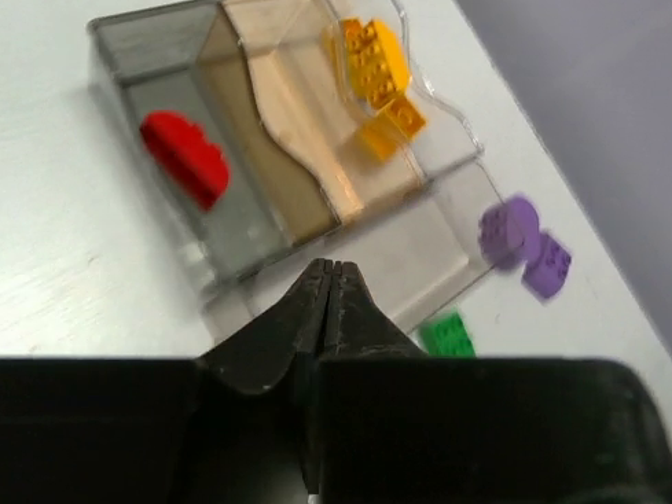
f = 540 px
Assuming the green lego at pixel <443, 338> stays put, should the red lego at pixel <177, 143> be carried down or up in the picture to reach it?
down
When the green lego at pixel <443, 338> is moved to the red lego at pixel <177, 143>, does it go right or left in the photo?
left
